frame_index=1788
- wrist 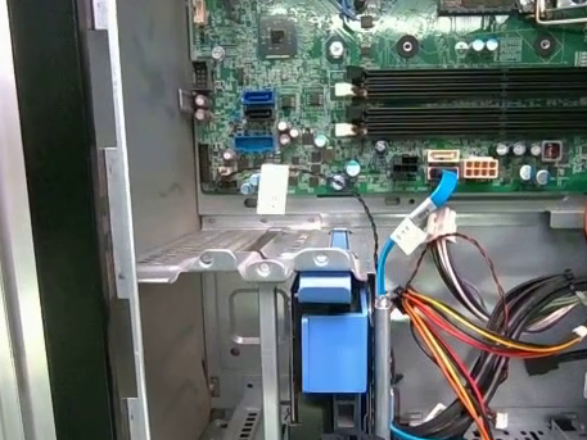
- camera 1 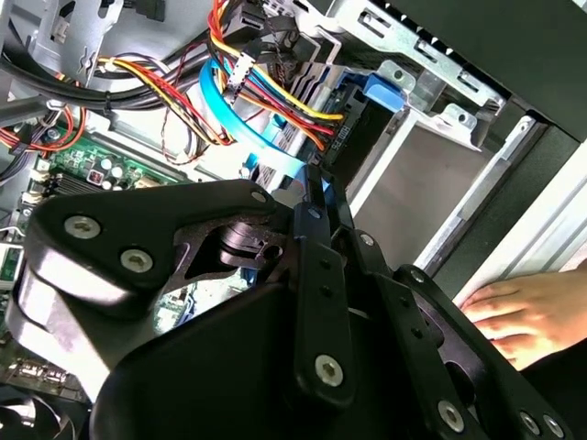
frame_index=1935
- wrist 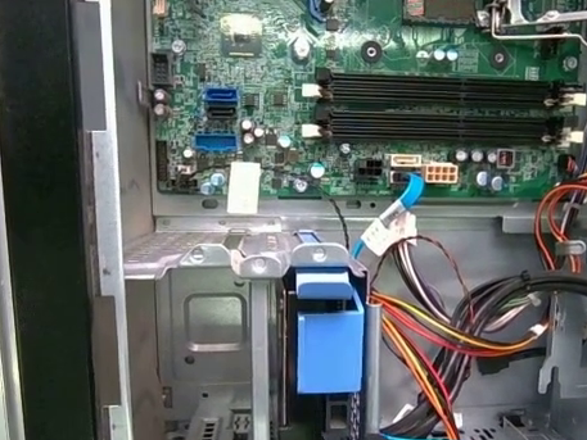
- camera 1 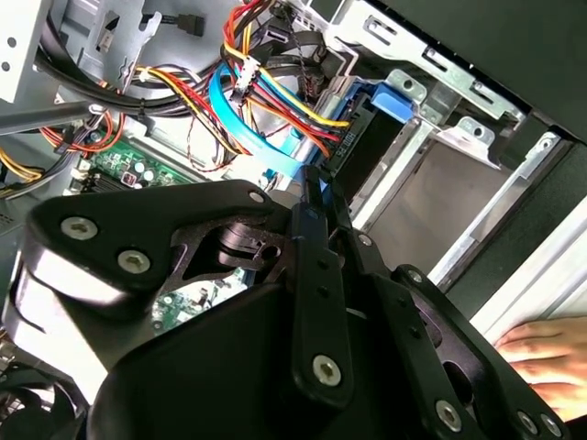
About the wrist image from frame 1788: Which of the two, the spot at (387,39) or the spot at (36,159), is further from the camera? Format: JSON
{"answer": "spot at (387,39)"}
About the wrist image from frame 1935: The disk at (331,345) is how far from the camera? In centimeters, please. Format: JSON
{"answer_cm": 15.6}
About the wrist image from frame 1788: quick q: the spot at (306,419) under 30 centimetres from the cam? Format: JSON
{"answer": true}
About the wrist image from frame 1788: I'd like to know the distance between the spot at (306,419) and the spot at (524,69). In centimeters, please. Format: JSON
{"answer_cm": 22.1}
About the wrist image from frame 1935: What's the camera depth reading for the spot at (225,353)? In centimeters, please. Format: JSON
{"answer_cm": 31.1}
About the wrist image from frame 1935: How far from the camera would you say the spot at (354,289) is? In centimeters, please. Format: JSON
{"answer_cm": 15.8}
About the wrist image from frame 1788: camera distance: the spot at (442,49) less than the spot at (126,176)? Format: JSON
{"answer": false}
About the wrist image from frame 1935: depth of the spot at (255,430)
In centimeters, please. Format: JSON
{"answer_cm": 16.1}
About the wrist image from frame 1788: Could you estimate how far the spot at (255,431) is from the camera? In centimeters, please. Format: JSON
{"answer_cm": 28.2}
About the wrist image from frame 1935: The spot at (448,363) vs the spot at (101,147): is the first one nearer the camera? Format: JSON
{"answer": false}
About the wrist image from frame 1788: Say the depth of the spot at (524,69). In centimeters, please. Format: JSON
{"answer_cm": 27.5}
